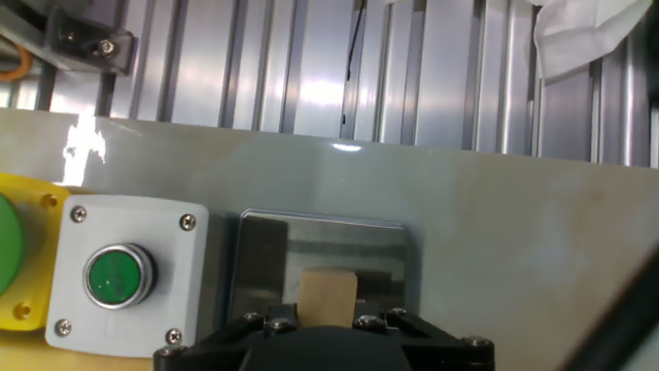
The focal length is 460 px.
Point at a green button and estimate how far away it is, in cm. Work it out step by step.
Location: (115, 276)
Endpoints: (114, 250), (114, 303)
Span in the image = 303 - 250 = 53 px
Physical span ≈ 2.3 cm
Distance from the camera = focal length · physical span / span in the image = 460 · 2.3 / 53 = 20.0 cm
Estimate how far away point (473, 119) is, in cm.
30.6
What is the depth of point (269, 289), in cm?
27.7
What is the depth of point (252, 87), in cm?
30.8
